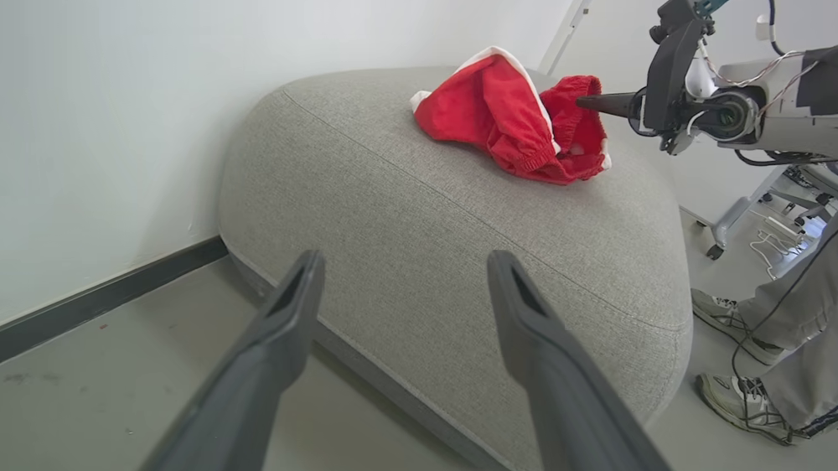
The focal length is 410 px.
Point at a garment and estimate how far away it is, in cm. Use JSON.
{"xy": [504, 117], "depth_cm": 39.8}
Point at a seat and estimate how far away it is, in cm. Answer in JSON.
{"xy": [411, 205], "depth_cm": 40.4}
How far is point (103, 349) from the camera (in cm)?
48.2
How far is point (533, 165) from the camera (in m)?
0.41
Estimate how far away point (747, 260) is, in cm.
178.4
